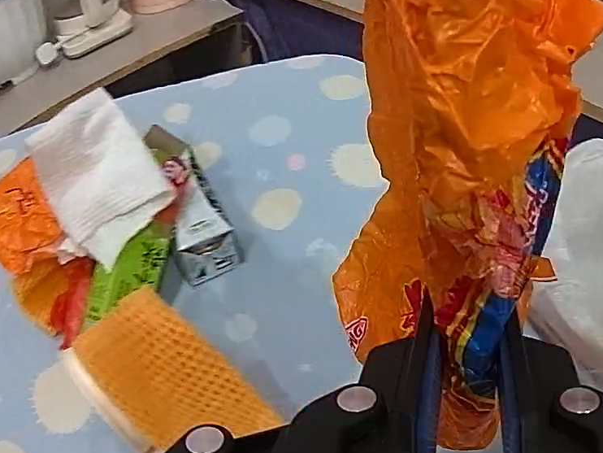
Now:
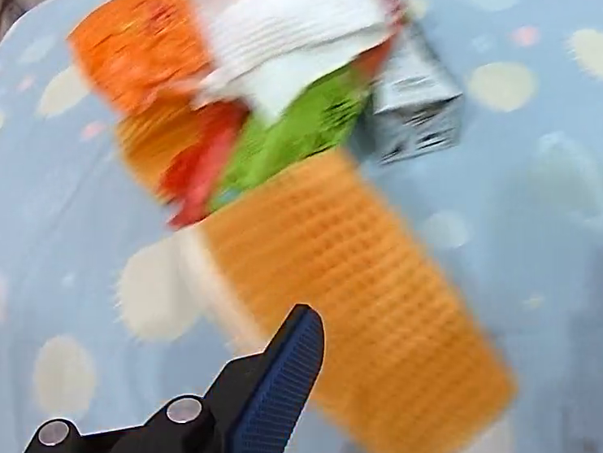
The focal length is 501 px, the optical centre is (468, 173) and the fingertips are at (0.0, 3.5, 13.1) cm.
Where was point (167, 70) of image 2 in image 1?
[36, 240]
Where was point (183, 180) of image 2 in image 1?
[62, 316]
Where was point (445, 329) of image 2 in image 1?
[242, 401]
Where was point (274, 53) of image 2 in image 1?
[101, 222]
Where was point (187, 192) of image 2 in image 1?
[66, 325]
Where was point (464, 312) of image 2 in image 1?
[255, 386]
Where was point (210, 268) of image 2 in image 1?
[89, 380]
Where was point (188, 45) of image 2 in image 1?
[46, 221]
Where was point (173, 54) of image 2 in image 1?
[39, 229]
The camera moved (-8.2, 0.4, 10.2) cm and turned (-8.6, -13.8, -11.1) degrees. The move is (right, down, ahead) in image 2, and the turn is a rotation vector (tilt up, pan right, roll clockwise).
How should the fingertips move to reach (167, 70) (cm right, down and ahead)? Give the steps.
Match in image 1: (36, 240)
Lens distortion: too large to triangulate
Depth ≈ 22.3 cm
Right of the camera ≈ -15.7 cm
Down from the camera ≈ -5.4 cm
Offset = (right, down, depth) - fingertips = (-15.7, -5.4, 22.3) - (0.0, 3.5, 13.1) = (-15.7, -8.9, 9.2) cm
Between the fingers? no
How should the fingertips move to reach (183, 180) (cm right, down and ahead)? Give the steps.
Match in image 1: (62, 316)
Lens distortion: too large to triangulate
Depth ≈ 23.1 cm
Right of the camera ≈ -14.9 cm
Down from the camera ≈ 0.4 cm
Offset = (right, down, depth) - fingertips = (-14.9, 0.4, 23.1) - (0.0, 3.5, 13.1) = (-14.9, -3.1, 10.0) cm
Between the fingers? no
